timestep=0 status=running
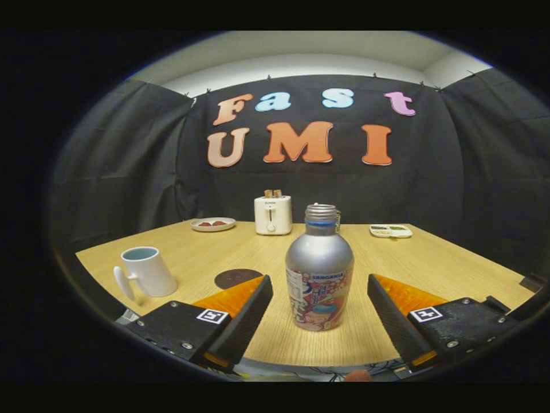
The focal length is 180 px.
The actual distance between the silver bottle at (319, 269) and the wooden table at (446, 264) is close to 392 millimeters.
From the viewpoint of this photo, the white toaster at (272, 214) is 718 millimeters away.
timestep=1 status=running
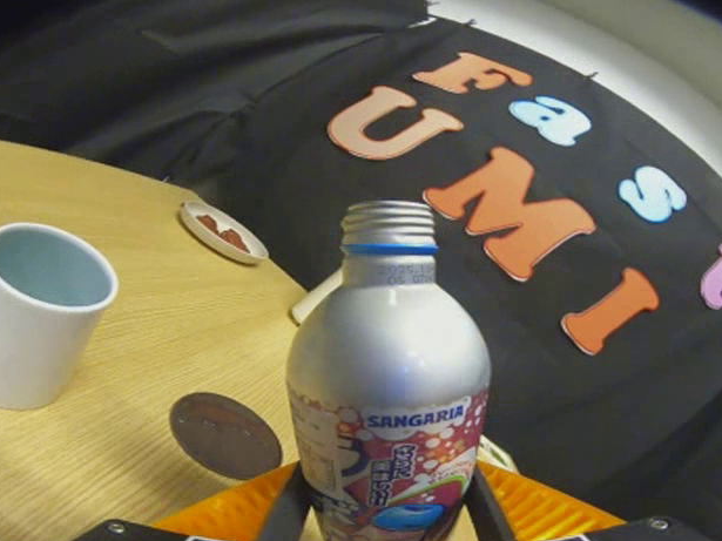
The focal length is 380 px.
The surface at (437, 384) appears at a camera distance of 100 millimeters.
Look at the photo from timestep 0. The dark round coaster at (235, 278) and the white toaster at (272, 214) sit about 390 millimeters from each other.
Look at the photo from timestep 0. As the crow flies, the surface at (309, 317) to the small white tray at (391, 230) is 601 millimeters.
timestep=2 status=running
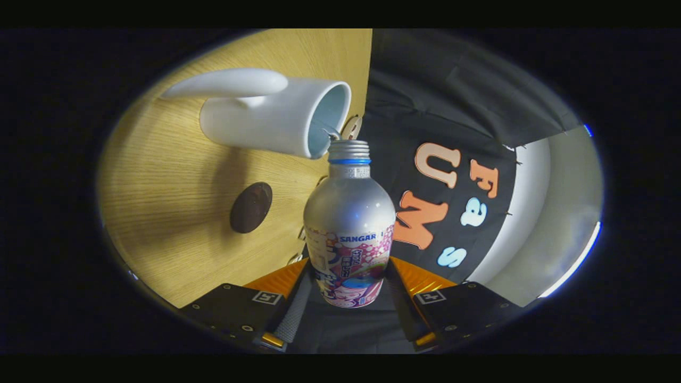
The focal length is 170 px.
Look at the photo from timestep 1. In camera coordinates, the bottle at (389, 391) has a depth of 98 millimeters.
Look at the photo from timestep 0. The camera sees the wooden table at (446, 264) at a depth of 276 millimeters.
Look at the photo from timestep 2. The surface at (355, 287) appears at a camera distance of 113 millimeters.
